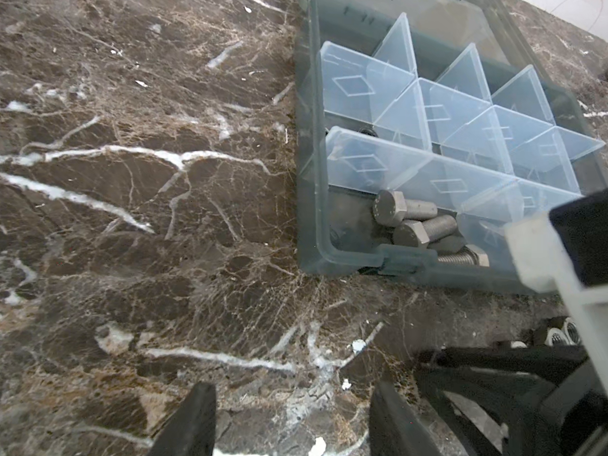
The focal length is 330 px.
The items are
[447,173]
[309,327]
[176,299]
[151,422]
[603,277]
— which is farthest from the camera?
[447,173]

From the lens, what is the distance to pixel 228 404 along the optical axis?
174 millimetres

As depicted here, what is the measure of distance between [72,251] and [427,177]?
0.22 metres

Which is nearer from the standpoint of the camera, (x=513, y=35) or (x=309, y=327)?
(x=309, y=327)

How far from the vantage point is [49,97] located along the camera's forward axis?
188 millimetres

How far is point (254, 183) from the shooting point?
0.22 m

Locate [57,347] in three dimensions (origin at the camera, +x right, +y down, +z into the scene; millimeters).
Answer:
(-115, 52, 153)

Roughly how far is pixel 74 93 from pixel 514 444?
28.5 cm

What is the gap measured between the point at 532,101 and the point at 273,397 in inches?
12.71

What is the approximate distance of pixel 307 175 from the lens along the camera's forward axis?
0.667ft

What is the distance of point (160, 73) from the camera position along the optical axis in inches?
8.77

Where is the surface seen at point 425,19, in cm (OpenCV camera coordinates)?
(14.2, -22.9, 38.5)

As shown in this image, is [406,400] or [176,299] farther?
[406,400]

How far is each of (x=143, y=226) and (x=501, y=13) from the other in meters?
0.51

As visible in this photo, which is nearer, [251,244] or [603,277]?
[603,277]

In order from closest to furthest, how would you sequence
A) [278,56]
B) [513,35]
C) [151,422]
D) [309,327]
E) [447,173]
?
1. [151,422]
2. [309,327]
3. [447,173]
4. [278,56]
5. [513,35]

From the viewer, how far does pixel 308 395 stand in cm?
19.2

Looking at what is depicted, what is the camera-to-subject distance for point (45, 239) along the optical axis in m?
0.17

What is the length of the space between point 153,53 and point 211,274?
0.15 metres

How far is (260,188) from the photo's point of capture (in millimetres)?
224

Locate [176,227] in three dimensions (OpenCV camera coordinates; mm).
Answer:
(-75, 0, 193)

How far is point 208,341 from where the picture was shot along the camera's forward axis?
0.591 feet

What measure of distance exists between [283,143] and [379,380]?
0.16m
